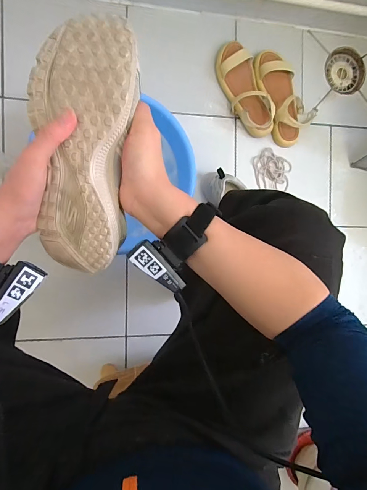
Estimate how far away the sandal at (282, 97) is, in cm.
83.2
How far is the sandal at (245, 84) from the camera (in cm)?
81.8
